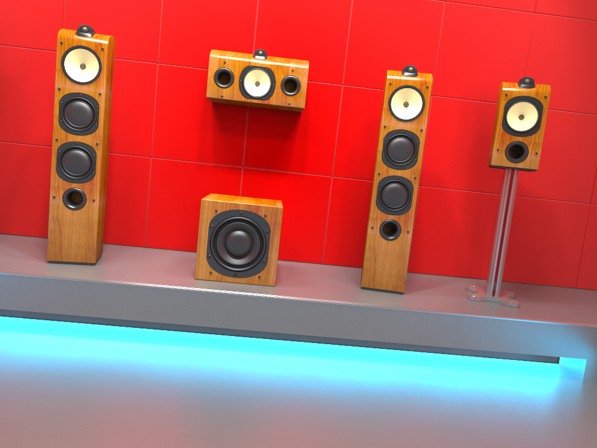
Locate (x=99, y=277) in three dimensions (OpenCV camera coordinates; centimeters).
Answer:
(-83, 22, 215)

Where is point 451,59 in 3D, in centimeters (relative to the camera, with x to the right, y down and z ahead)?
(84, -90, 283)

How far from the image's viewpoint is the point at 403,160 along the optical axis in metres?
2.35

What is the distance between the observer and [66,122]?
2238mm

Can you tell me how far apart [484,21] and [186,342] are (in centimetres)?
227

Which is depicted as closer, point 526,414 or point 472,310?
point 526,414

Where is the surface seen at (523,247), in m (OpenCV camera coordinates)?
(1.30, 0.13, 2.99)

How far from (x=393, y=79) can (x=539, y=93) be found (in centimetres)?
66

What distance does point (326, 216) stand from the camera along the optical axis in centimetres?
291

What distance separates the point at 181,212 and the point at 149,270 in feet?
1.85

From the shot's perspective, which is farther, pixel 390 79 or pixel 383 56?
pixel 383 56

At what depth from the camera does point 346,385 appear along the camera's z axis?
76.8 inches

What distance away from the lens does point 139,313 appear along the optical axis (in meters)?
2.12

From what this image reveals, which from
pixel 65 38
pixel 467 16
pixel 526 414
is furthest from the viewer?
pixel 467 16

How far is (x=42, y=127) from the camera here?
2.77 metres

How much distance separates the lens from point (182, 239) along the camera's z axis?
2.88 m

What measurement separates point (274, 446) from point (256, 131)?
5.81ft

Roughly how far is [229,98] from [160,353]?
4.15 ft

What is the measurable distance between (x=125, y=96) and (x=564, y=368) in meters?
2.57

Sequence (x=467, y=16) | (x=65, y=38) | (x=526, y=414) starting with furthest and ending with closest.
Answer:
(x=467, y=16)
(x=65, y=38)
(x=526, y=414)

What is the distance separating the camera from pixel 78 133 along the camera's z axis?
2.46m

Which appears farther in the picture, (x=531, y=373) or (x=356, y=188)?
(x=356, y=188)

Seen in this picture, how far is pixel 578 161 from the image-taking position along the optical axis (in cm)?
294
